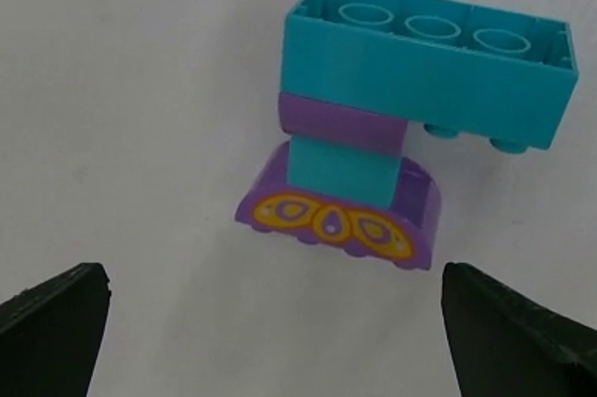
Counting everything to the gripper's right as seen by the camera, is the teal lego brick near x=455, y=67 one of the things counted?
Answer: Yes.
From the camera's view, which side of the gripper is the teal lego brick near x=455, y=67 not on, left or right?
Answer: Left.
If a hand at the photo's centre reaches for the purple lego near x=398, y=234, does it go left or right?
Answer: Right.
